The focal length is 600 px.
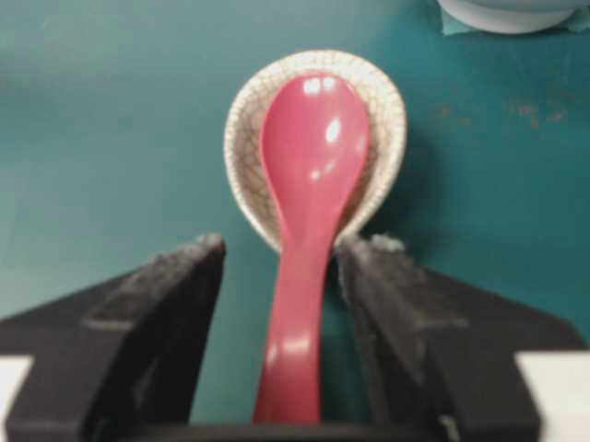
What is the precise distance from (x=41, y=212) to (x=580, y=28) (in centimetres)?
23.7

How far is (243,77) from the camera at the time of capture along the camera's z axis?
0.863 ft

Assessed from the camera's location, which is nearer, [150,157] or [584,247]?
[584,247]

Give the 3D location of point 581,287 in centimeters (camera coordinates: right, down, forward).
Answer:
(9.2, 1.8, 19.0)

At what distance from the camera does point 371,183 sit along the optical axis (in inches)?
7.88

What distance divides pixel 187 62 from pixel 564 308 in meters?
0.19

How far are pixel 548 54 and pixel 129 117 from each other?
18.0cm

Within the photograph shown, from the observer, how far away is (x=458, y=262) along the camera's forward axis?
0.20 metres

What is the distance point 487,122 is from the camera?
0.23m

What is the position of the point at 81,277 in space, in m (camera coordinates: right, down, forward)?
(-0.073, 0.017, 0.210)

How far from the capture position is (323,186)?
201 millimetres

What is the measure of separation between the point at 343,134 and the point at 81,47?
6.01 inches

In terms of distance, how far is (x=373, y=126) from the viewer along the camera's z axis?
0.21 meters

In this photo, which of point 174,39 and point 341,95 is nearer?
point 341,95

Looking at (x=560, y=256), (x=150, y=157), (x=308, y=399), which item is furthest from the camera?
(x=150, y=157)

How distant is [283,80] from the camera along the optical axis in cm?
22.1

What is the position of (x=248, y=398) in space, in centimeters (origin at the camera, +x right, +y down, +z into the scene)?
(-1.3, 5.1, 18.0)

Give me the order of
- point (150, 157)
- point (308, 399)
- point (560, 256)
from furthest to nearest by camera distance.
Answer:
point (150, 157) > point (560, 256) > point (308, 399)

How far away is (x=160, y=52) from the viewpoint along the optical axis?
27.9 centimetres

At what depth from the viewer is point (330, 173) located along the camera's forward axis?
0.20 metres

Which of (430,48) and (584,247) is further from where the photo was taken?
(430,48)

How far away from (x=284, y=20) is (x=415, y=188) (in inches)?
4.61

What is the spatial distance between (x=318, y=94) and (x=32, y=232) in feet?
0.39
